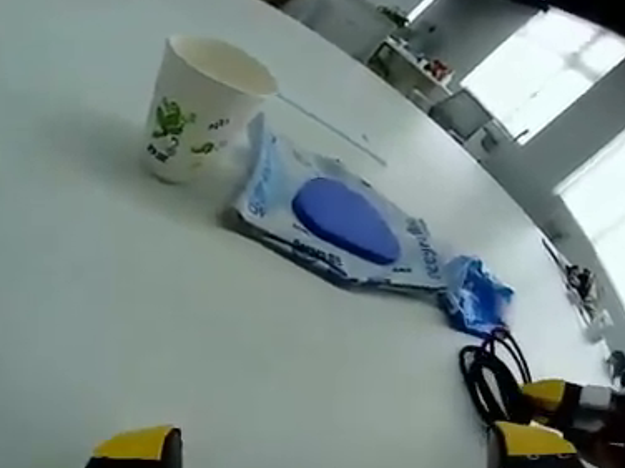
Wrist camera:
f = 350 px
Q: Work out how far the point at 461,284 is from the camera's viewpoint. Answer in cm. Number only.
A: 31.0
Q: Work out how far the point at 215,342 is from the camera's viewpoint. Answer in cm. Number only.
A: 16.5
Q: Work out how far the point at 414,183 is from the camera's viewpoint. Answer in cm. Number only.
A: 50.1
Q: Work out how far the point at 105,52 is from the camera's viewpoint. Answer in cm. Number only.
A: 26.3
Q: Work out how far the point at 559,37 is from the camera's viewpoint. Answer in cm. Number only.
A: 275.7
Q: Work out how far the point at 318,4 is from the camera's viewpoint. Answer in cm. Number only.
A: 134.3
